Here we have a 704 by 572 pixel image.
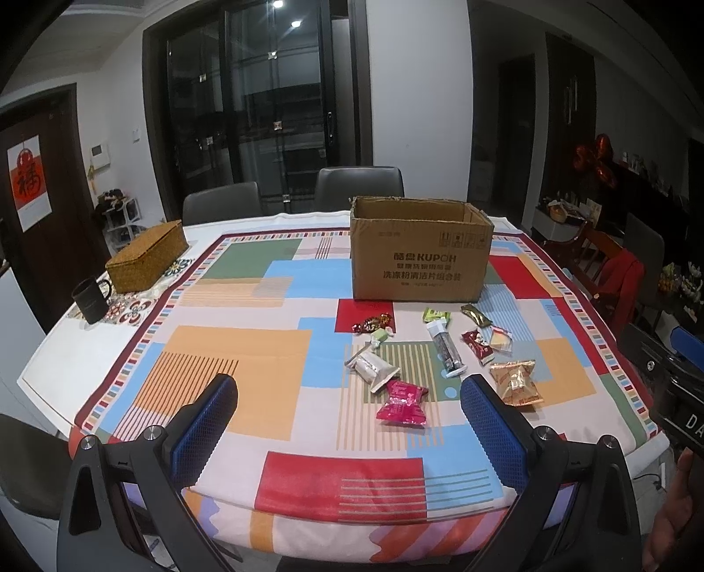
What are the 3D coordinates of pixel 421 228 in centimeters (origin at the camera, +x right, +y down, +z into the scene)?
(10.9, -10.7, 38.9)

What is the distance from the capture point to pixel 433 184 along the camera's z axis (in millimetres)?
1479

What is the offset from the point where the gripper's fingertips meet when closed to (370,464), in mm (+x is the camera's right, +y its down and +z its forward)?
(24, 145, 123)

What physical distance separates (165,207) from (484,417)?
2273 millimetres

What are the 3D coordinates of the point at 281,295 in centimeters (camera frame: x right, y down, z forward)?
(-12.9, -0.8, 51.1)

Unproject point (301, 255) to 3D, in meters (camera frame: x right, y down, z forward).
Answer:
(-0.115, -0.106, 0.640)

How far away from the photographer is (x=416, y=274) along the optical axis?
43.7cm

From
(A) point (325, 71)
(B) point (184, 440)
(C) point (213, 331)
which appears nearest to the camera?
(B) point (184, 440)

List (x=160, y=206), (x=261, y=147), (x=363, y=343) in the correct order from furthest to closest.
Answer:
(x=160, y=206)
(x=261, y=147)
(x=363, y=343)

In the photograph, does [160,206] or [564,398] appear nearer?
[564,398]

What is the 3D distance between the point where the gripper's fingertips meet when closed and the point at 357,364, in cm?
22.2

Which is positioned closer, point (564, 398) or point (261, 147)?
point (564, 398)

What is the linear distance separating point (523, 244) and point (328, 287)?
23.40 inches

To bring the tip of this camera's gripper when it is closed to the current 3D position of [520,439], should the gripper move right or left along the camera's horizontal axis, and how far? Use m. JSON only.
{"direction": "right", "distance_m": 0.053}

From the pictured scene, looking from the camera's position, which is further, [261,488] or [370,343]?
[370,343]

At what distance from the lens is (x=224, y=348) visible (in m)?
0.40

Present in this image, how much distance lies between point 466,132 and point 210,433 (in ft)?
5.65

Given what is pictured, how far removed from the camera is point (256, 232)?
79.6 centimetres

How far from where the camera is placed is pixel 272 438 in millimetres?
282

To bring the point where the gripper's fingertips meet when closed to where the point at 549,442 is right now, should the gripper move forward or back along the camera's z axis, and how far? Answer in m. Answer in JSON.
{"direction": "back", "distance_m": 0.073}

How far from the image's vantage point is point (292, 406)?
31.9 centimetres

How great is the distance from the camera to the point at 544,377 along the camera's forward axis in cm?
31.7

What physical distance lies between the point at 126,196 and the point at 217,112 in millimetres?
1012

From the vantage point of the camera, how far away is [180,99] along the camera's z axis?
126.5 cm

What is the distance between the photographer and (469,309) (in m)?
0.44

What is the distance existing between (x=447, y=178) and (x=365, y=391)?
1512mm

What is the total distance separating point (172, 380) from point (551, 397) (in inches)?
22.35
